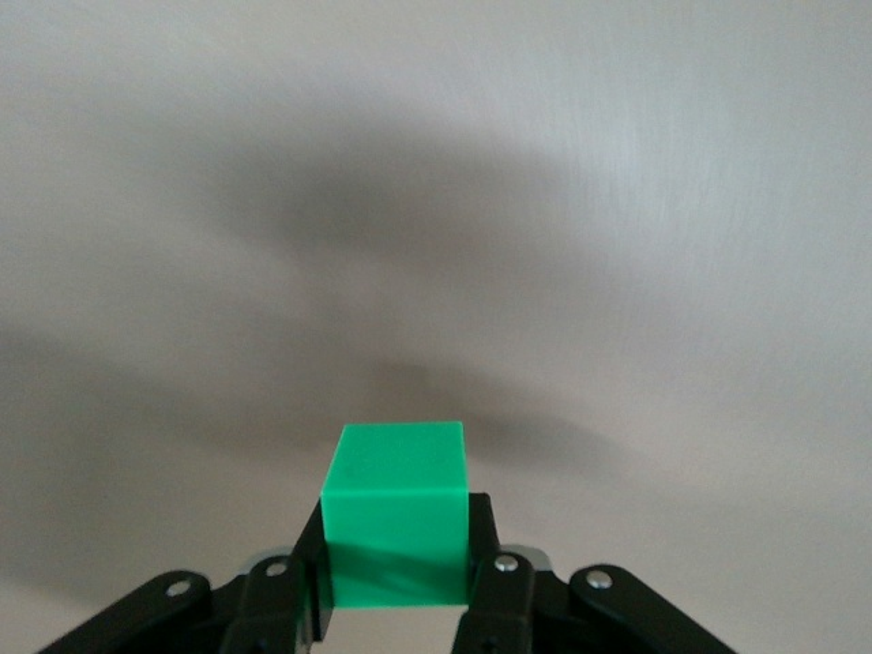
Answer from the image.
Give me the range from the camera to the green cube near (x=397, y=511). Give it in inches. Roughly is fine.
5 inches.

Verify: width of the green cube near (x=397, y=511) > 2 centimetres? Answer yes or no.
Yes.

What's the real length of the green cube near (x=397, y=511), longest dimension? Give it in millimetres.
48 millimetres.

